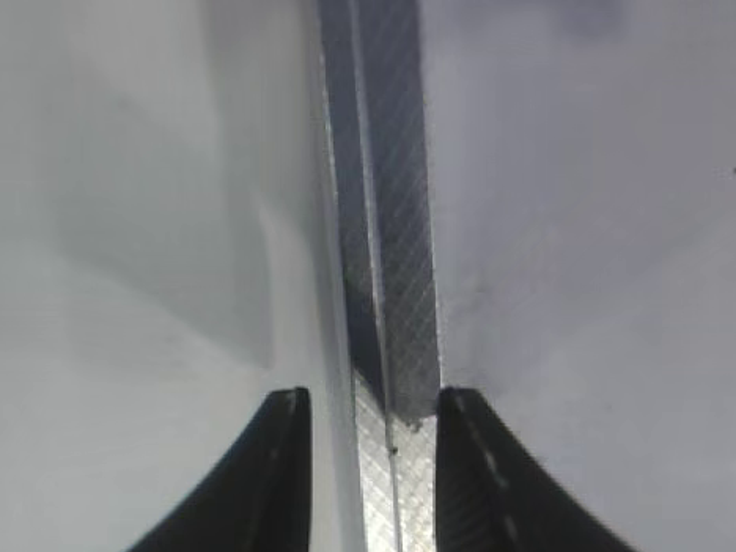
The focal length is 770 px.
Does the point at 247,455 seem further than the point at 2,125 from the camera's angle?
No

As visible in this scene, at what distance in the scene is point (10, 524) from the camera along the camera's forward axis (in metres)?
0.15

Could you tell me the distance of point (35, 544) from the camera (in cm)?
14.9

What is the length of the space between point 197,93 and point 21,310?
0.160 ft

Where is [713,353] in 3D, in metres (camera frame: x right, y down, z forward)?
(0.069, 0.015, 0.157)

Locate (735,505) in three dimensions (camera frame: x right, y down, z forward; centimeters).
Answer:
(7.7, 4.8, 16.7)

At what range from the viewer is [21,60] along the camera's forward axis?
124 millimetres

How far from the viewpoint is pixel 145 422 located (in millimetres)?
145

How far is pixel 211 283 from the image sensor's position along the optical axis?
0.458ft

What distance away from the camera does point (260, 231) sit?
0.14 meters

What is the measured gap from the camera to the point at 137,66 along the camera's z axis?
128 mm

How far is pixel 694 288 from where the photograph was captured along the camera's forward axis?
5.95 inches

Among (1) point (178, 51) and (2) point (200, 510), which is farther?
(1) point (178, 51)

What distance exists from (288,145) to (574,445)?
82 mm

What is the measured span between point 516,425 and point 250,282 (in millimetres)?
59

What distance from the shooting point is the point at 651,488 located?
163 mm

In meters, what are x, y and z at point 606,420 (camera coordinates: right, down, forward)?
(0.047, 0.029, 0.156)

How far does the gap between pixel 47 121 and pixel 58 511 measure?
0.238 feet

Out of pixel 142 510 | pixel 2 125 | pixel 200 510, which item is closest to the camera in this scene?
pixel 200 510

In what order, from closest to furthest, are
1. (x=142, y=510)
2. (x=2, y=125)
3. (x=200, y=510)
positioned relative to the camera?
(x=200, y=510) → (x=2, y=125) → (x=142, y=510)

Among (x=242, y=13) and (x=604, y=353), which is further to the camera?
(x=604, y=353)

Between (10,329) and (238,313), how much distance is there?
3.9cm
